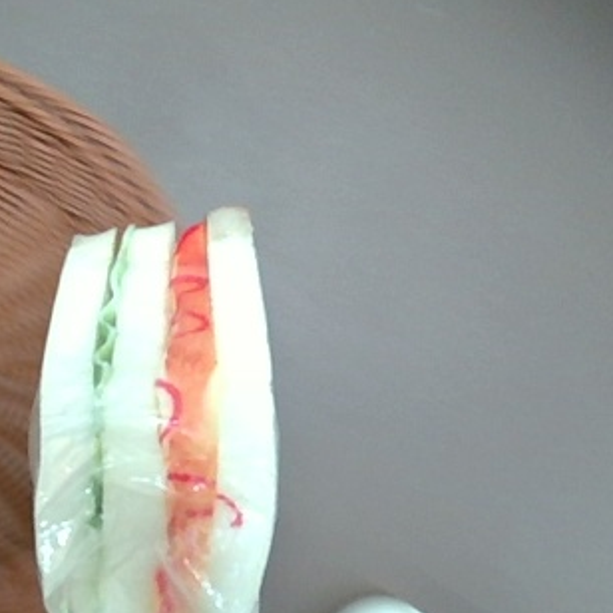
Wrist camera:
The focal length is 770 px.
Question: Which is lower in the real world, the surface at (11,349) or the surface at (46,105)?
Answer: It's the surface at (11,349).

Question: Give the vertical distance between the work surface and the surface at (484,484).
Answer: It's 0 mm up.

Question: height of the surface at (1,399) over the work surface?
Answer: Its height is 16 mm.

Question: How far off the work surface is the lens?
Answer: The camera is at 409 mm.

